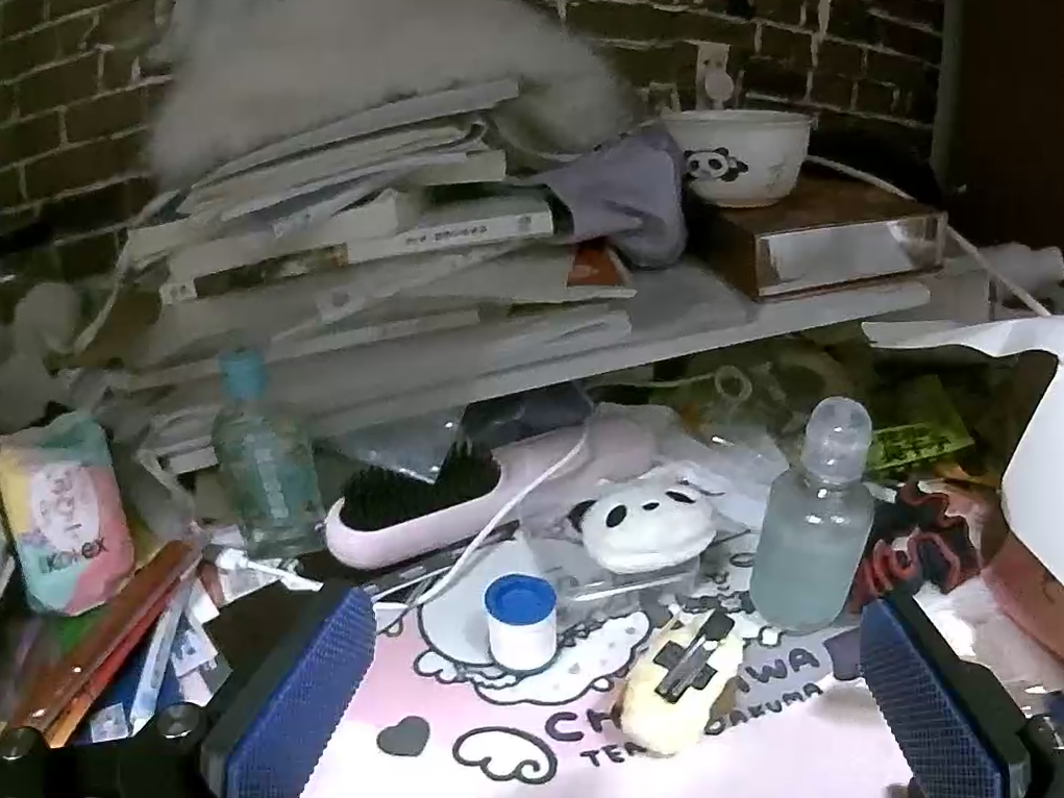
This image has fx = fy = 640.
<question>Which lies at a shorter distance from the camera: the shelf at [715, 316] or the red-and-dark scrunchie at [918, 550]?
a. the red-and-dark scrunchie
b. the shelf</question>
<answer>a.</answer>
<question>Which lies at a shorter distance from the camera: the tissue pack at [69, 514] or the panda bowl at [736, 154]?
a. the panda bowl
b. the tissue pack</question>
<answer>b.</answer>
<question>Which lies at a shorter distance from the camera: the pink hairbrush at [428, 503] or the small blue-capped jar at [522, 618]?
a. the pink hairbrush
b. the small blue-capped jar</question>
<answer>b.</answer>
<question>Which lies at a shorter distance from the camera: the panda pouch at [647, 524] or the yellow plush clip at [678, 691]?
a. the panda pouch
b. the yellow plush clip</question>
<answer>b.</answer>
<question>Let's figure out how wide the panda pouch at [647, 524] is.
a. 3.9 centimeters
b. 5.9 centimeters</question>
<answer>b.</answer>
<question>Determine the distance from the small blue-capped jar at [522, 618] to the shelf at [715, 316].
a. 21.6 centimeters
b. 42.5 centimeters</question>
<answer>a.</answer>
